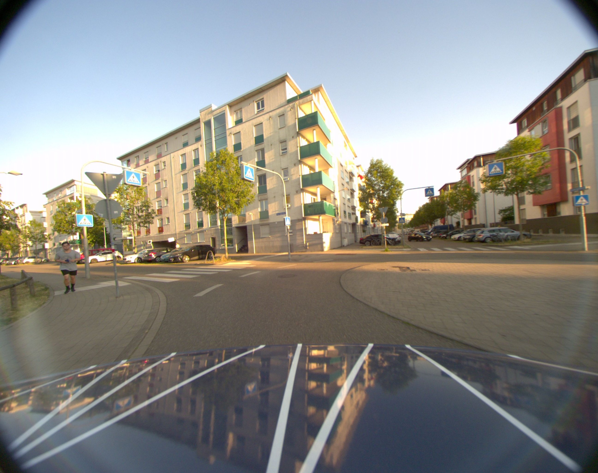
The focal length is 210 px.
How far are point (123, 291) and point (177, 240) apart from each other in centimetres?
2564

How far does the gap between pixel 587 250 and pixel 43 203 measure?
116m

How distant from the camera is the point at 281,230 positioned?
22341 mm

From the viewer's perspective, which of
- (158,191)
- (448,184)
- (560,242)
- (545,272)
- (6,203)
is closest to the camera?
(545,272)

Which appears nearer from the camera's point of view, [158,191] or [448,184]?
[158,191]

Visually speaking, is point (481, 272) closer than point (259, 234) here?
Yes

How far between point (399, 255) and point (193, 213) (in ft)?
86.3

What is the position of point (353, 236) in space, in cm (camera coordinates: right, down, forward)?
(886, -45, 3479)

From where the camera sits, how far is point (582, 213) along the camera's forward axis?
59.8ft

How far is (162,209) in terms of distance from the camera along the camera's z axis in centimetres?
3227

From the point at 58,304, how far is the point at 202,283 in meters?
4.04

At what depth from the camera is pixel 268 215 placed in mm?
23077

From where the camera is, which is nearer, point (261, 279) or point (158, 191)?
point (261, 279)

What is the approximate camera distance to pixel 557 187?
779 inches

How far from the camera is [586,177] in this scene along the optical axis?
17361mm

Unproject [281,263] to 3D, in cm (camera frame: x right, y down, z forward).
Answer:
(-134, 173, 1485)

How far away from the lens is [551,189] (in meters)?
20.6

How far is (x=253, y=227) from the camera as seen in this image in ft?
79.1

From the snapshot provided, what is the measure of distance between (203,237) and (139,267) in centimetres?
1017

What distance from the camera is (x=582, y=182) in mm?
17811

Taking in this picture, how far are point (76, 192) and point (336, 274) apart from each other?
219ft

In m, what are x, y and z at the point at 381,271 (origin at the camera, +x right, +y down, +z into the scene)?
(3.40, 1.35, 8.75)

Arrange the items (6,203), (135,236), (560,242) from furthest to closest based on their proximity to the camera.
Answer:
(135,236) → (560,242) → (6,203)
